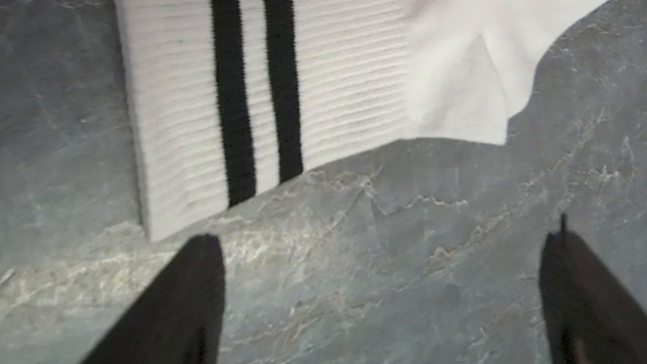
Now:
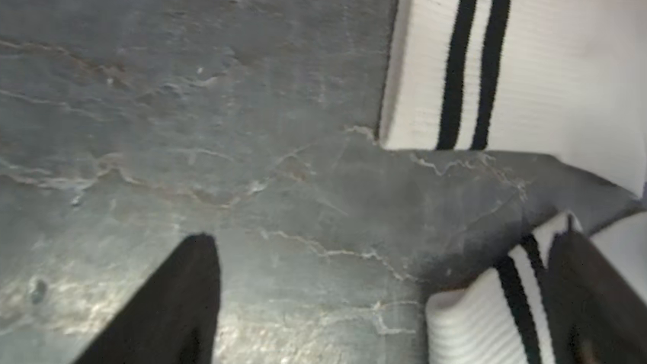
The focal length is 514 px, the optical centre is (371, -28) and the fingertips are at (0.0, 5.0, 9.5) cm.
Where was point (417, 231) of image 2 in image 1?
[238, 294]
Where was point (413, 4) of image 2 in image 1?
[138, 58]
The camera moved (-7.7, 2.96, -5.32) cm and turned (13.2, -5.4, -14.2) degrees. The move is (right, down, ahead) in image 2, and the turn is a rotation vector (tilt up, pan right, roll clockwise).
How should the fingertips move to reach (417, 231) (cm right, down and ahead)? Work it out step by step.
In image 1: (238, 294)
Lens distortion: small
Corrected for the turn = (238, 294) rotated by (-13.2, 5.4, 14.2) degrees = (167, 428)
Parallax in x = 167 − 417 = -250 px
Pixels from centre = 167 − 371 = -204 px
Depth = (focal length × move right − pixels from centre × move ahead) / parallax = (514 × (-7.7) − (-204) × (-5.32)) / (-250) = (-3957.8 − 1085.28) / (-250) = -5043.08 / (-250) = 20.2 cm
Right of the camera ≈ 1.8 cm
Down from the camera ≈ 9.5 cm
Offset = (right, down, depth) − fingertips = (1.8, 9.5, 20.2) − (0.0, 5.0, 9.5) = (1.8, 4.5, 10.7) cm
Would closing now pinch that exact spot? no
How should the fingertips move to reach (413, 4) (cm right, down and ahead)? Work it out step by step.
In image 1: (138, 58)
Lens distortion: small
Corrected for the turn = (138, 58) rotated by (-13.2, 5.4, 14.2) degrees = (155, 123)
Parallax in x = 155 − 413 = -258 px
Pixels from centre = 155 − 371 = -216 px
Depth = (focal length × move right − pixels from centre × move ahead) / parallax = (514 × (-7.7) − (-216) × (-5.32)) / (-258) = (-3957.8 − 1149.12) / (-258) = -5106.92 / (-258) = 19.8 cm
Right of the camera = (x − centre x) × depth / focal length = (413 − 371) × 19.8 / 514 = 1.6 cm
Down from the camera = (y − centre y) × depth / focal length = (4 − (-28)) × 19.8 / 514 = 1.2 cm
Offset = (right, down, depth) − fingertips = (1.6, 1.2, 19.8) − (0.0, 5.0, 9.5) = (1.6, -3.8, 10.3) cm
Would closing now pinch that exact spot? no
